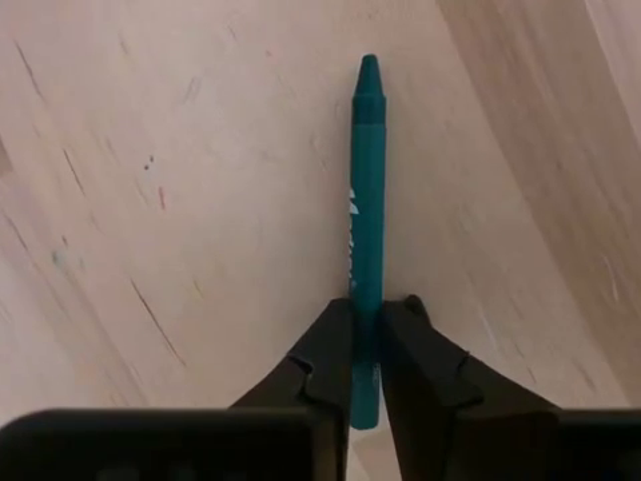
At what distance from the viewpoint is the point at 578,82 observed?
0.090 metres

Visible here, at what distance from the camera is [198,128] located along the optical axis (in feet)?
0.331

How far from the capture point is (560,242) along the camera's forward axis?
0.096 m

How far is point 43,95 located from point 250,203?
0.056 metres

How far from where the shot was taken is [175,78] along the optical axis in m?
0.099

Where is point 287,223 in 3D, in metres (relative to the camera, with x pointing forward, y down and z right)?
(0.102, -0.004, -0.008)

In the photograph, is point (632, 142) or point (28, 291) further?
point (28, 291)

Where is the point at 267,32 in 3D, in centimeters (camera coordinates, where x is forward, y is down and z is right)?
(9.5, -4.6, -1.2)

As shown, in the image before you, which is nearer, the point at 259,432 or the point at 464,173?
the point at 259,432

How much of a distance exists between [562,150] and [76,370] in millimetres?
132

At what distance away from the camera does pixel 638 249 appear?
95 millimetres

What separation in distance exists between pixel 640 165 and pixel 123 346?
0.426 ft

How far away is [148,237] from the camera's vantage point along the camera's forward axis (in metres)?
0.107

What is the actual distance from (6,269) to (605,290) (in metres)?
0.148

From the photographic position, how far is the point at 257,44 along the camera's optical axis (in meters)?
0.096

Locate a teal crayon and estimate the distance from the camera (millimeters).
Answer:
(363, 229), 95 millimeters

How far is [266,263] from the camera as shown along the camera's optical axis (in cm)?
10.5
